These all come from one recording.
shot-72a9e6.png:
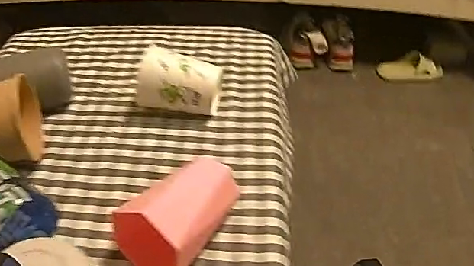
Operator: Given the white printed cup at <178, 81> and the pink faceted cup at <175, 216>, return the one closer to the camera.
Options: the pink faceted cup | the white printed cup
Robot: the pink faceted cup
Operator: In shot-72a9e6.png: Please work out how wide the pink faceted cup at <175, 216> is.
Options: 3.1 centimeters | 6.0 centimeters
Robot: 6.0 centimeters
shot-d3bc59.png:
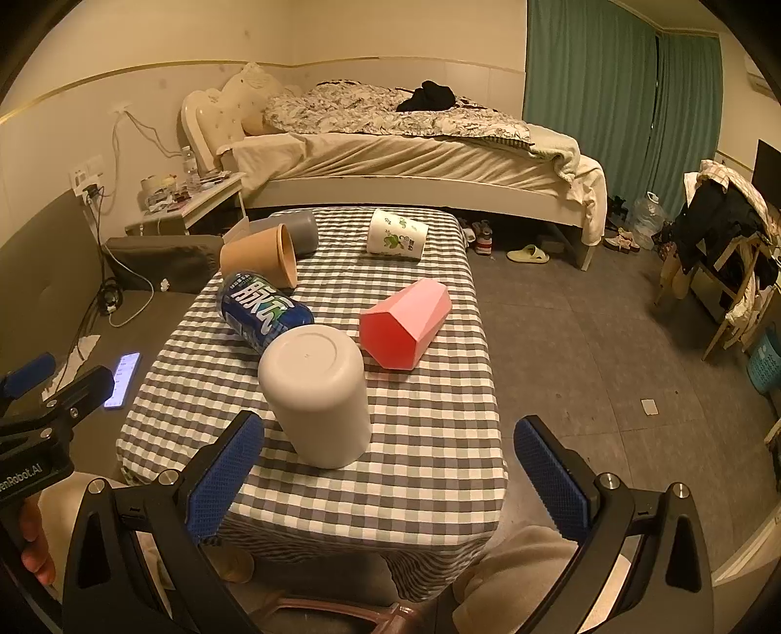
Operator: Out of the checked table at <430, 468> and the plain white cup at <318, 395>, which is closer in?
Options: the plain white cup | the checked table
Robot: the plain white cup
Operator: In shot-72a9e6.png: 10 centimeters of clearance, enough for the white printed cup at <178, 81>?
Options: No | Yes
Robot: Yes
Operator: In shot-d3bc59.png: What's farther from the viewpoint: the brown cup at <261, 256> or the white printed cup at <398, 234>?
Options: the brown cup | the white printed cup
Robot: the white printed cup
